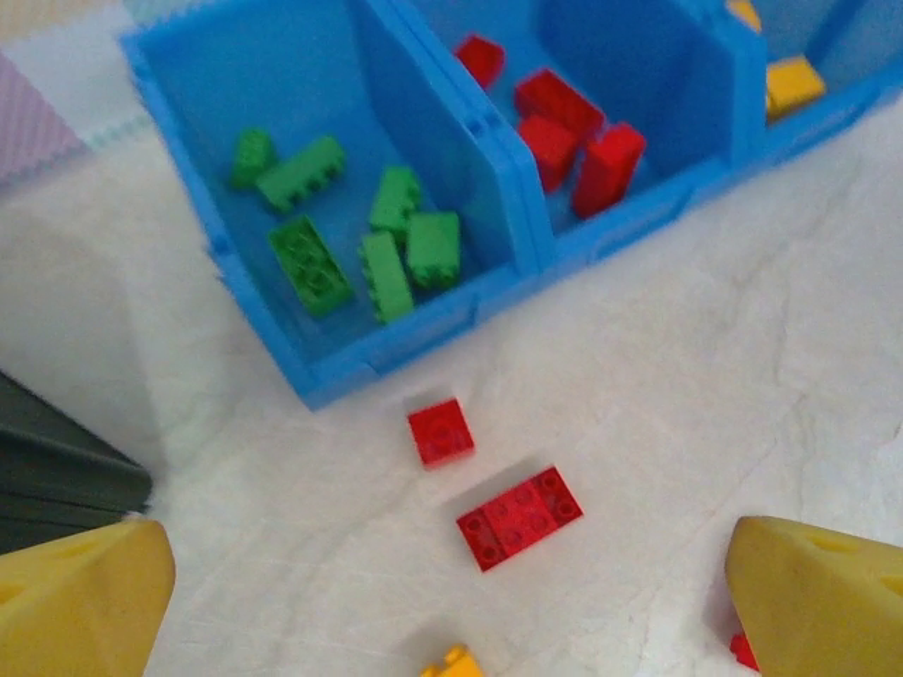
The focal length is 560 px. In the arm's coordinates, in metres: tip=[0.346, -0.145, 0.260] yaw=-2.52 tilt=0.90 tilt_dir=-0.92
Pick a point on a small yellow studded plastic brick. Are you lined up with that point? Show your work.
Small yellow studded plastic brick: at (795, 83)
Going straight down, the gripper lands at: (462, 589)
Error right in the image ≈ 0.241 m
Error up in the image ≈ 0.322 m
Image right, in the arm's axes = (cos(yaw), sin(yaw)) = (cos(-2.52), sin(-2.52)) = (-0.813, -0.582)
Image up, in the arm's axes = (-sin(yaw), cos(yaw)) = (0.582, -0.813)
Move = error right × image right + error up × image up = 0.241 × (-0.813, -0.582) + 0.322 × (0.582, -0.813) = (-0.009, -0.402) m
Target = tip + move = (0.346, -0.145) + (-0.009, -0.402) = (0.337, -0.547) m
Distance to move = √((-0.009)² + (-0.402)²) = 0.402 m
Lined up (within 0.02 m)? 0.402 ≥ 0.02, so no
